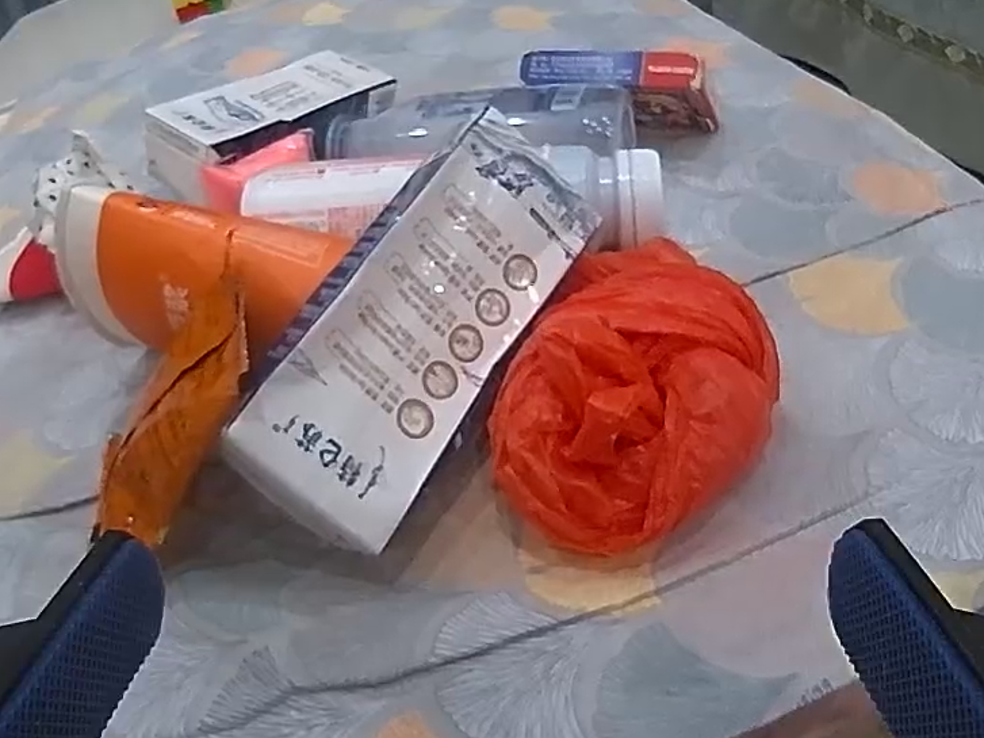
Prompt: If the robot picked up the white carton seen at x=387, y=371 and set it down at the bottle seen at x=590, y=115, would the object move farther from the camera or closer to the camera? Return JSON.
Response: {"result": "farther"}

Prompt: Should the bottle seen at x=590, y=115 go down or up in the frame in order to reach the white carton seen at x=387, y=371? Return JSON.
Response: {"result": "down"}

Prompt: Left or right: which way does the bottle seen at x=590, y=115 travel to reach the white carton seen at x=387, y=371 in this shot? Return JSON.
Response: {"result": "left"}

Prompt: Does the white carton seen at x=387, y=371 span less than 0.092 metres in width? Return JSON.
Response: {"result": true}

